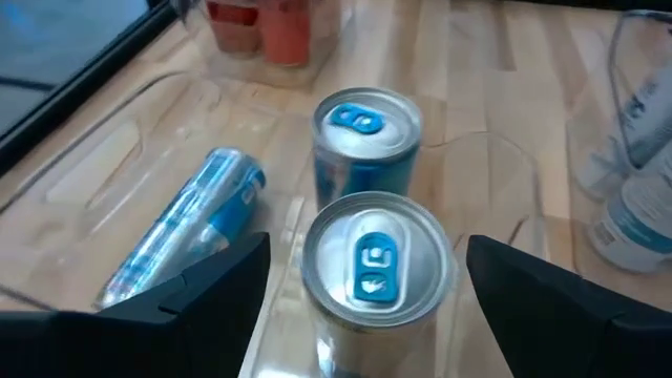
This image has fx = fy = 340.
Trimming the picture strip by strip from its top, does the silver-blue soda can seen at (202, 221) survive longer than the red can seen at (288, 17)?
Yes

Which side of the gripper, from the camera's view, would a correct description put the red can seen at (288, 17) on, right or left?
Left

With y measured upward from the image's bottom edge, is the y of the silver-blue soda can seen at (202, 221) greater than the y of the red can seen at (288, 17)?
No

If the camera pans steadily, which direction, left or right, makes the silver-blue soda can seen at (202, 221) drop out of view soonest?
Right

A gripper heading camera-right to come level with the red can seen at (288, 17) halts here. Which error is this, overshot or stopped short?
Overshot

